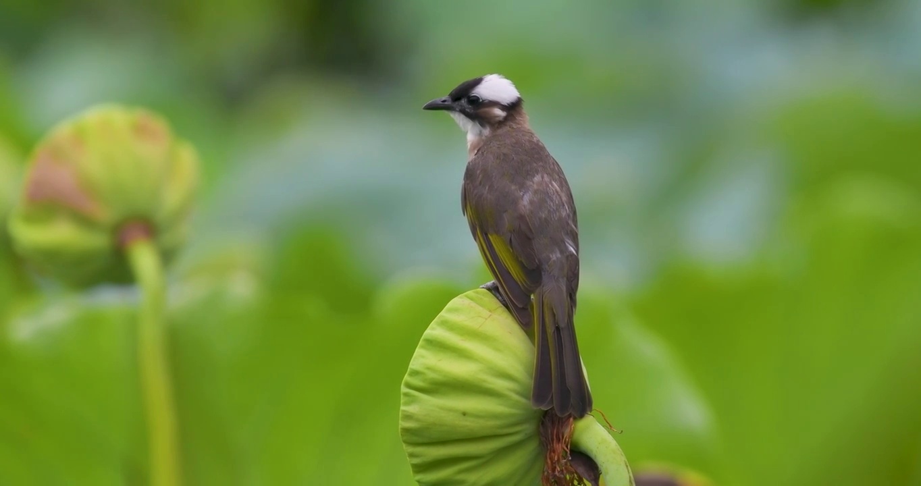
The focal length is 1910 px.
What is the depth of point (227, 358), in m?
1.08
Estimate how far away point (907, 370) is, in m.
1.31
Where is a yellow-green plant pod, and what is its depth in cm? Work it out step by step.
Pixel: (103, 194)
Edges: (25, 256), (175, 136)
Apparent size = sqrt((175 - 25)^2 + (256 - 136)^2) = 192 px
Actual size ≈ 10.0 cm
Depth = focal length * actual size / apparent size = 1910 * 10.0 / 192 = 99.5 cm
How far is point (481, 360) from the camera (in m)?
0.76
